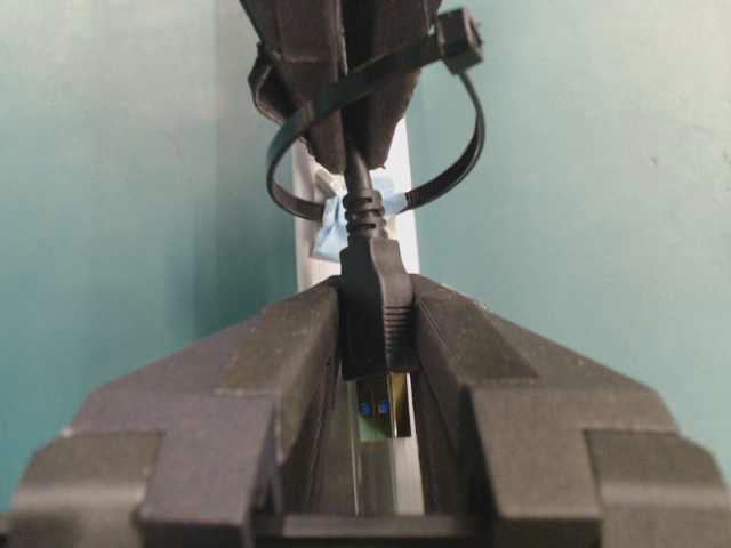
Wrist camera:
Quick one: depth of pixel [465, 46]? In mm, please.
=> About 111 mm from the camera.
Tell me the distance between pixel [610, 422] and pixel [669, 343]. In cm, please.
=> It's about 14.4 cm.
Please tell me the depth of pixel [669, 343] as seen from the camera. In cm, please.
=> 20.4 cm, roughly.
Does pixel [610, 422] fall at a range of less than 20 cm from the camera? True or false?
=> true
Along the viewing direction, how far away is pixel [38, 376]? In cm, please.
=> Close to 18.9 cm.
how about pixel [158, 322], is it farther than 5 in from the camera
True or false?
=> true
